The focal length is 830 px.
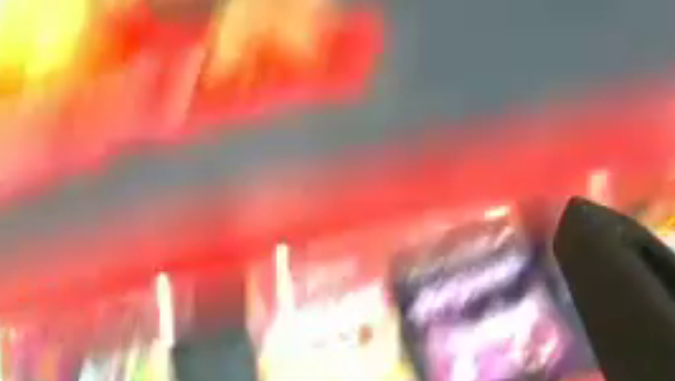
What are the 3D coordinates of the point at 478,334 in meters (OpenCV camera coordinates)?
(0.106, 0.113, 0.676)

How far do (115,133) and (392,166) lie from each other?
0.319 feet

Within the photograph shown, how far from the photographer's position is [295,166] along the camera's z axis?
0.291 metres

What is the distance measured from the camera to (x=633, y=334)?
0.371 feet

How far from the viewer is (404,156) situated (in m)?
0.294

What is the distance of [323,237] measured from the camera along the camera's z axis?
0.301m

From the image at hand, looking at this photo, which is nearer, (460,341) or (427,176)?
(427,176)

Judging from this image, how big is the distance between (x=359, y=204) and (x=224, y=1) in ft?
0.272

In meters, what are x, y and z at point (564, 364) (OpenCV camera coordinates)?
(0.169, 0.135, 0.675)

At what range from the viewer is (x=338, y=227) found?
300mm

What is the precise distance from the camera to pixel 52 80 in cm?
28.1

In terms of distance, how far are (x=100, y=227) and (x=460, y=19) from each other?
15.1 centimetres

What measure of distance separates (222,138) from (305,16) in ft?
0.165

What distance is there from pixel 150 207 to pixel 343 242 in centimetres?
7.0

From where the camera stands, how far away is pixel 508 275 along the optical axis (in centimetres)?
70.4

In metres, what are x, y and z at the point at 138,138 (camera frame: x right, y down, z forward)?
(-0.071, -0.019, 0.295)

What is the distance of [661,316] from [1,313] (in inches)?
9.35

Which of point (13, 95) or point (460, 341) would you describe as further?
point (460, 341)

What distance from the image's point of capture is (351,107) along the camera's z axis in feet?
0.996

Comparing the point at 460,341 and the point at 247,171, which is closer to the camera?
the point at 247,171

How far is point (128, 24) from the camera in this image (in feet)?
0.917
